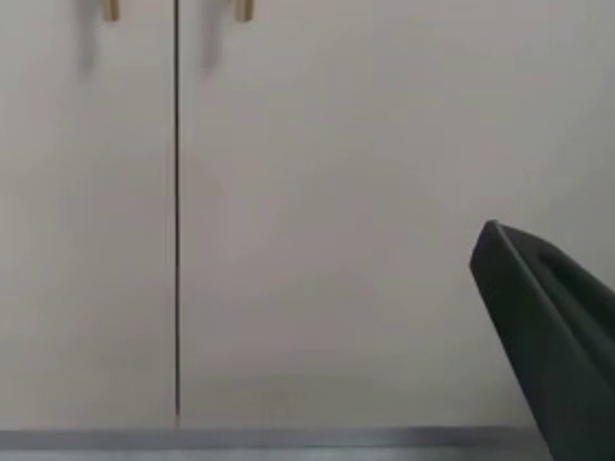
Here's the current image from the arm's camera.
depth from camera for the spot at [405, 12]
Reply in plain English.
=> 17.7 inches.
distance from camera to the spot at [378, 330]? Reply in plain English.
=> Close to 24.5 inches.
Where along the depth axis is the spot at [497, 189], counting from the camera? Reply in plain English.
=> Estimated at 21.6 inches.
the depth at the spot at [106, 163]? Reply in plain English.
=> It's 18.5 inches away.
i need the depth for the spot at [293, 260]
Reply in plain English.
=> The spot at [293, 260] sits about 21.8 inches away.
